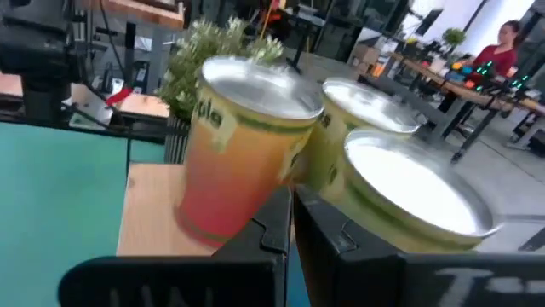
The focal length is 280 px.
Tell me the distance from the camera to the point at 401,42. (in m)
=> 3.481m.
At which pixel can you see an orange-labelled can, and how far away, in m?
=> 243,146, 0.131m
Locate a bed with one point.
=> I don't see a bed.
